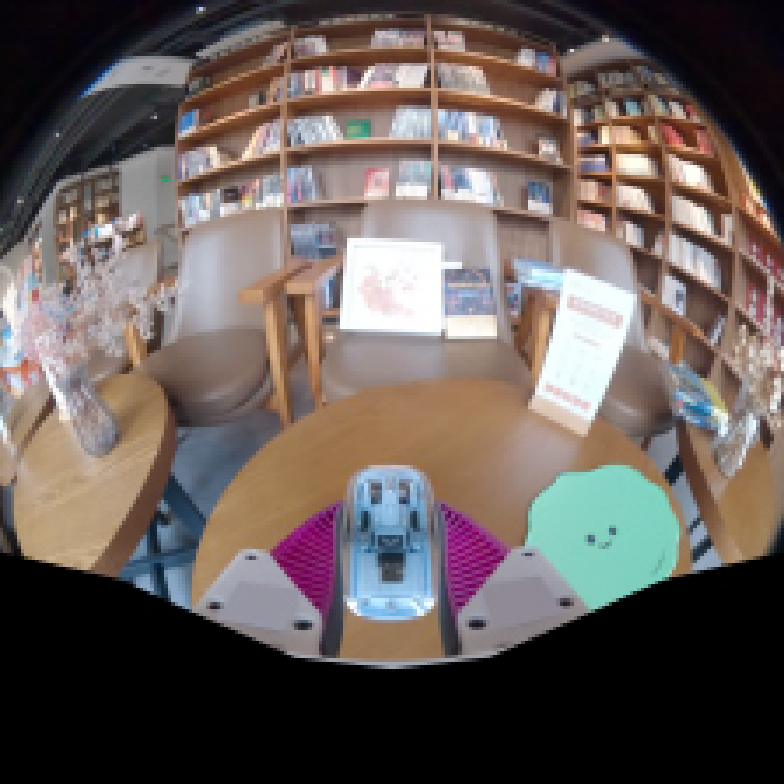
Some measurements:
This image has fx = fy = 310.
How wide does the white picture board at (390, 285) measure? 290 mm
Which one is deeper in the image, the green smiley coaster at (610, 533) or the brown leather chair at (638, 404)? The brown leather chair
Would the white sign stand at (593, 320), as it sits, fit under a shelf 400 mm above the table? Yes
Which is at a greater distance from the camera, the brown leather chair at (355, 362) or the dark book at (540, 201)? The dark book
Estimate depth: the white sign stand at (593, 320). 332 mm
